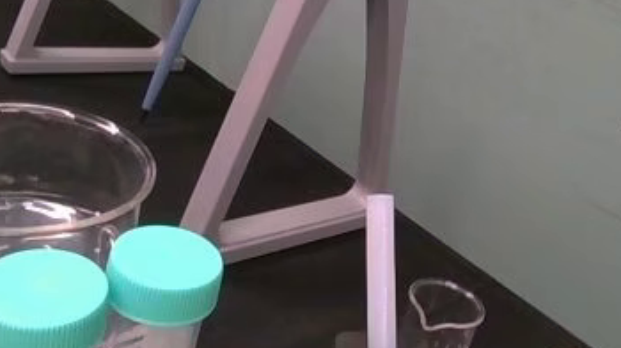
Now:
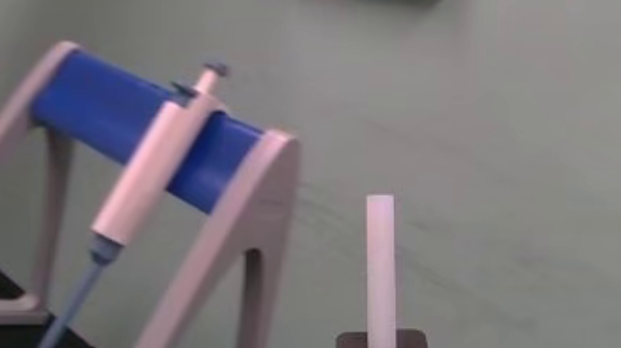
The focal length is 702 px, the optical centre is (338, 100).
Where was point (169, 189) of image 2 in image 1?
out of view
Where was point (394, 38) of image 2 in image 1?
out of view
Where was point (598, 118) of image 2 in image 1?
out of view
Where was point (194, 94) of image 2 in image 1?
out of view
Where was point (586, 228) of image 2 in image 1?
out of view
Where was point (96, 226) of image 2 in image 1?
out of view
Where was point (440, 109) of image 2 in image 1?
out of view
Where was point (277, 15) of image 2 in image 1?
out of view
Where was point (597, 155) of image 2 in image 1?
out of view
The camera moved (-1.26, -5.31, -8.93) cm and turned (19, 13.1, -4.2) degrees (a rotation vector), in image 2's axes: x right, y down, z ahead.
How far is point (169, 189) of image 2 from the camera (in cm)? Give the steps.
Same point in image 1: out of view, so can't triangulate
Depth by eye ≈ 50.1 cm
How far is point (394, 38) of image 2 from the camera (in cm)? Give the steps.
Same point in image 1: out of view, so can't triangulate
Depth by eye ≈ 89.0 cm
